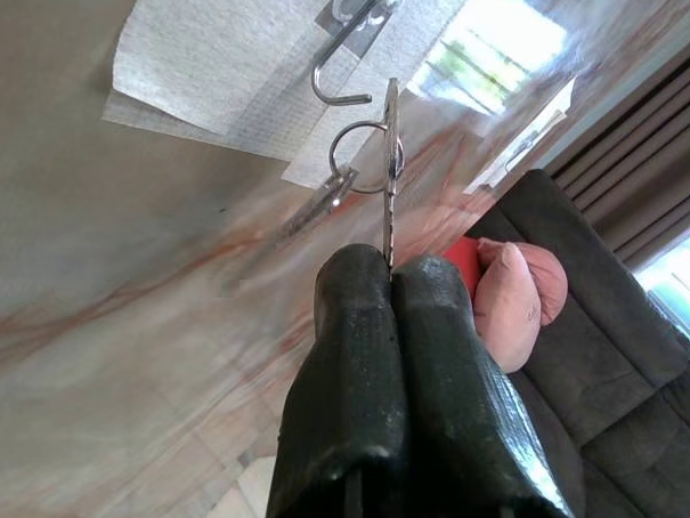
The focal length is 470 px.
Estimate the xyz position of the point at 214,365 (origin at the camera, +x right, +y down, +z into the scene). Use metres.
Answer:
(-0.066, 0.054, 0.235)

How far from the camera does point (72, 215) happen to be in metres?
0.096

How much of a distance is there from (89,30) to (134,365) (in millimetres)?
128

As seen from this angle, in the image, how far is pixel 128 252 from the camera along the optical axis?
117 mm

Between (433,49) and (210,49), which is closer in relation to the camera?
(210,49)

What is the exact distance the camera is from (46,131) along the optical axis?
0.079 meters

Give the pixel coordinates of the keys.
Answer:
(376, 160)

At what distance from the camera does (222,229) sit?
0.140 metres

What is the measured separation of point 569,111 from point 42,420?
1.495 ft

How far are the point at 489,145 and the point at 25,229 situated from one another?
10.60 inches

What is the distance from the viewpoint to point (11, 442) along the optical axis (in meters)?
0.151

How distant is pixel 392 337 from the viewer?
2.72 inches

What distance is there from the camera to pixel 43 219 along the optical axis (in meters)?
0.092

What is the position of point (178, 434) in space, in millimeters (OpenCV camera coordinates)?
(-105, 111, 293)

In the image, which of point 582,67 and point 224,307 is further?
point 582,67

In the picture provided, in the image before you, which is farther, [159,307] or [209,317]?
[209,317]

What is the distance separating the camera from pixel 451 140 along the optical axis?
0.759 feet

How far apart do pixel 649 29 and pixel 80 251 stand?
48.0 cm
